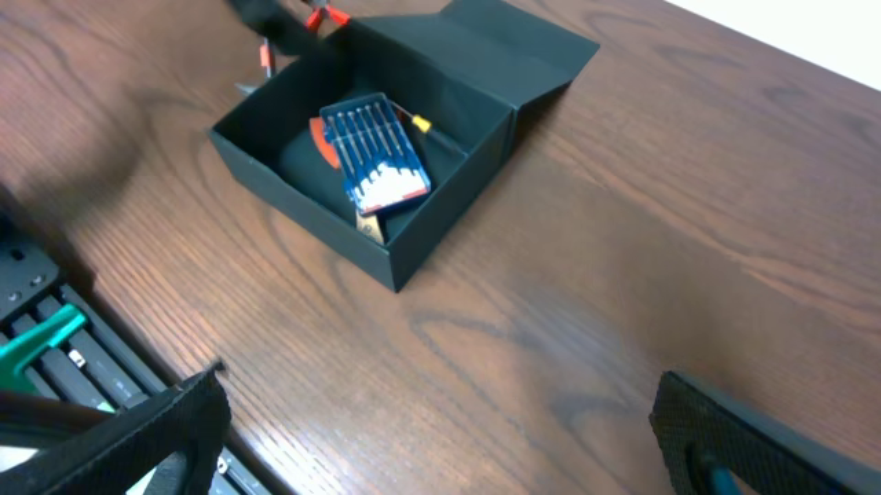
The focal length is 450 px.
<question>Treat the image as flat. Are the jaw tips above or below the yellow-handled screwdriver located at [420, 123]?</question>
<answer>Below</answer>
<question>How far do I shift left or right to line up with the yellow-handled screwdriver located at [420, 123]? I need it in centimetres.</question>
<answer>1.9 cm to the left</answer>
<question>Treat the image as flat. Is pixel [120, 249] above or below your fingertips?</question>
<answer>Above</answer>
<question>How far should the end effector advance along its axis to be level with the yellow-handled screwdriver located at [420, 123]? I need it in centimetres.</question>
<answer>Approx. 40.2 cm</answer>
